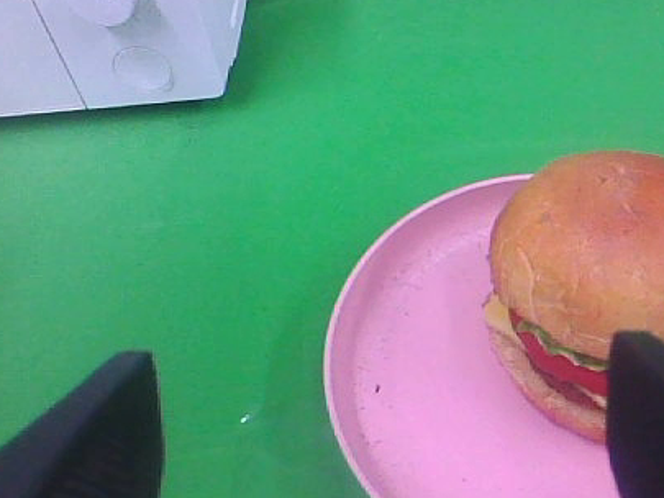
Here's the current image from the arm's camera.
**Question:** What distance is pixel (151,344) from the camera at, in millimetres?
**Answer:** 442 millimetres.

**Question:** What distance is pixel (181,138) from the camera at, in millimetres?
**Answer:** 535 millimetres.

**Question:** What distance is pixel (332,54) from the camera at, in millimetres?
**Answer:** 564 millimetres.

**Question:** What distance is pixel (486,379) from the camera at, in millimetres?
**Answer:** 398 millimetres.

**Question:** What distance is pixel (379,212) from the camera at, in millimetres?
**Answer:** 474 millimetres.

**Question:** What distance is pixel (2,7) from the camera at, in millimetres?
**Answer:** 475 millimetres.

